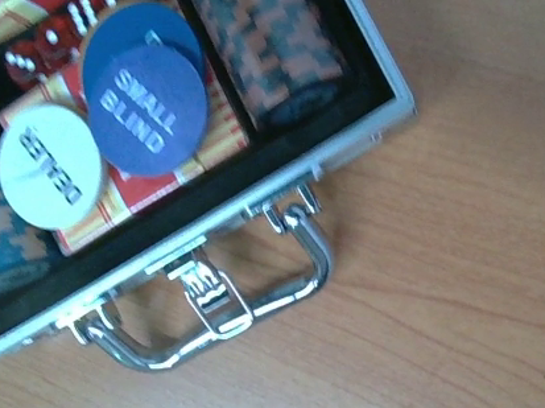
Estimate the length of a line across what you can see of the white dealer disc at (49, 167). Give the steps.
Actual size ~ 4.8 cm
Opposite edges: (37, 106), (63, 229)
Apparent size = sqrt((63 - 37)**2 + (229 - 106)**2) = 126 px
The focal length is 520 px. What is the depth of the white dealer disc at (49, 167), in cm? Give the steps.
Depth = focal length * actual size / apparent size = 520 * 4.8 / 126 = 19.8 cm
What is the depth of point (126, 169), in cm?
18.9
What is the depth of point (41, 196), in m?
0.201
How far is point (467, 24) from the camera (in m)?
0.195
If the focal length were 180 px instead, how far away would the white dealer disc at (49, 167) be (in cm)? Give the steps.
Depth = focal length * actual size / apparent size = 180 * 4.8 / 126 = 6.9 cm
